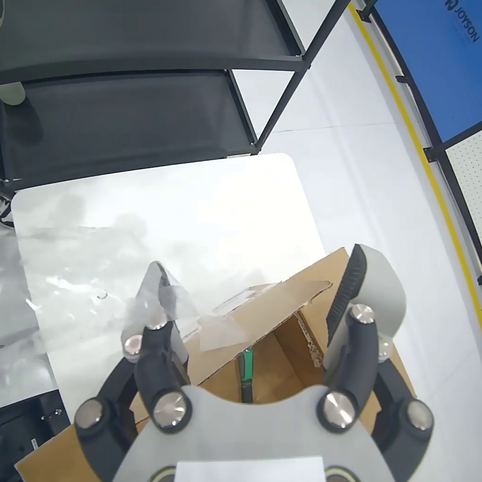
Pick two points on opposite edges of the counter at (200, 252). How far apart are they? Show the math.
Physical size ~ 57.8 cm
Endpoints: (34, 310), (311, 215)
Apparent size = sqrt((311 - 34)**2 + (310 - 215)**2) = 293 px
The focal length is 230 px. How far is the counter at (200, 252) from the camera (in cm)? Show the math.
Depth = focal length * physical size / apparent size = 230 * 57.8 / 293 = 45.4 cm
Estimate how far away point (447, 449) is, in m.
1.428
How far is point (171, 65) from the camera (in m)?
0.424
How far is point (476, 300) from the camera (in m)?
1.779
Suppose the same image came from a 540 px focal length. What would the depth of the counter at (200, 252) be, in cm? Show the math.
Depth = focal length * physical size / apparent size = 540 * 57.8 / 293 = 106.5 cm
